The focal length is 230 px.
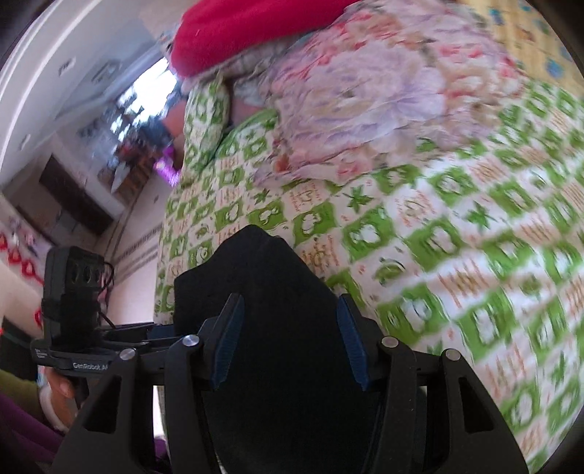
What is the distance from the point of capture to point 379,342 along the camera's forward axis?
2.90 inches

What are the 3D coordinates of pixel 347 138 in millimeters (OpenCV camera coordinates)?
(65, -115, 230)

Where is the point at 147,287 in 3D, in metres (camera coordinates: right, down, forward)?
(-1.215, 0.402, 1.598)

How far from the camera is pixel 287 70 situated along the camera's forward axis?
259 millimetres

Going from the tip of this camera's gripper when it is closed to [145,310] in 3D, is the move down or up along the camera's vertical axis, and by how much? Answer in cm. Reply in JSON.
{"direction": "down", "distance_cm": 52.4}

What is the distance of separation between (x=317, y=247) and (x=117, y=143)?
4619mm

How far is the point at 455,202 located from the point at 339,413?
0.615 ft

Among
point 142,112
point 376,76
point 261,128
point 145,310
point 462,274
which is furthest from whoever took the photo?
point 142,112

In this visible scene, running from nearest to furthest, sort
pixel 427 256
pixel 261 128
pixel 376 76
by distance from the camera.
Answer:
pixel 427 256
pixel 376 76
pixel 261 128

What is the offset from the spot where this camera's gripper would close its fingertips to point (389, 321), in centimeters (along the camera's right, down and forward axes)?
(7.0, 2.2, 1.2)

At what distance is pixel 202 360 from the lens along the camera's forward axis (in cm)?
6.8

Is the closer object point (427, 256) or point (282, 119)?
point (427, 256)

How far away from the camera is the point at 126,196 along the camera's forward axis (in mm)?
3148

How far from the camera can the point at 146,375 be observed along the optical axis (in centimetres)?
5.9

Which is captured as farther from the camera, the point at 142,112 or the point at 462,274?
the point at 142,112

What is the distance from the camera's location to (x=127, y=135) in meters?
2.996

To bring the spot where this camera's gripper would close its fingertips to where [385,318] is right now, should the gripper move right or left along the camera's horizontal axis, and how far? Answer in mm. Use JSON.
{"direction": "right", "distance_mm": 67}

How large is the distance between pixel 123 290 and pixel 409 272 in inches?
97.27

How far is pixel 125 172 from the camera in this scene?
9.974ft

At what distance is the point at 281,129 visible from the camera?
288mm

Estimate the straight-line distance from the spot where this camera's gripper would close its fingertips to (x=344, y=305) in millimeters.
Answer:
39

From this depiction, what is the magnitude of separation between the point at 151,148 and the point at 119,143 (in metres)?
0.726

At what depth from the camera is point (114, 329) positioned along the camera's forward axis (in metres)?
0.164

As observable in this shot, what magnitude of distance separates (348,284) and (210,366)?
0.420 feet

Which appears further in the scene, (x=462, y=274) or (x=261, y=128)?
(x=261, y=128)

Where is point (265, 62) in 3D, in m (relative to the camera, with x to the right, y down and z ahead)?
(-0.041, -0.294, 0.284)

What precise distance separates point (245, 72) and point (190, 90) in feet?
0.321
